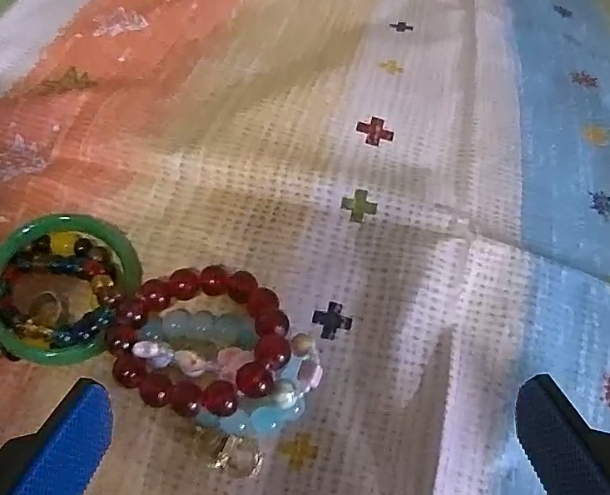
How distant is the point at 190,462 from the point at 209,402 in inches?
1.13

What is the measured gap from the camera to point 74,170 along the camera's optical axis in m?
0.25

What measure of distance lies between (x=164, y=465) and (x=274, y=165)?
0.486 feet

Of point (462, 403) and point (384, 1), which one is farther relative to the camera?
point (384, 1)

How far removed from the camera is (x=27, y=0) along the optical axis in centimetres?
33.1

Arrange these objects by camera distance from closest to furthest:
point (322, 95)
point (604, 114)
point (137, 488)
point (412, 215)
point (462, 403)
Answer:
point (137, 488) < point (462, 403) < point (412, 215) < point (322, 95) < point (604, 114)

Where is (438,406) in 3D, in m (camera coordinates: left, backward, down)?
(-0.053, -0.191, 0.063)

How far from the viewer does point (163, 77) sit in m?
0.29

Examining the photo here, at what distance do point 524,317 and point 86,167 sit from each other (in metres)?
0.23

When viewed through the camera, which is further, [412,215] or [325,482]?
[412,215]

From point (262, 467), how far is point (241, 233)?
10.4 cm

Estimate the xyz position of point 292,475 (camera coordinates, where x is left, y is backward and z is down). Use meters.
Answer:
(0.005, -0.177, 0.084)

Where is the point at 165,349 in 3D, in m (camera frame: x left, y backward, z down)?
(0.053, -0.186, 0.038)

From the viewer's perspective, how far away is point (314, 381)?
183 millimetres

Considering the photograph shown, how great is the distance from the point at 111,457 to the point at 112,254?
0.303 ft

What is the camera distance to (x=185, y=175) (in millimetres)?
246

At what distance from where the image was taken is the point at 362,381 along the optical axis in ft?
0.65

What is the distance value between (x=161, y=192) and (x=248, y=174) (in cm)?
4.3

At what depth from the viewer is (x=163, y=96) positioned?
10.94 inches

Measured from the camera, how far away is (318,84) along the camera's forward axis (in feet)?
0.94

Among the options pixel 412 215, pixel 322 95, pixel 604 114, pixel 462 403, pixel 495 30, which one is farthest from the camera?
pixel 495 30

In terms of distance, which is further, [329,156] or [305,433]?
[329,156]

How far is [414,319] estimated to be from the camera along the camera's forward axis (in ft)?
0.69
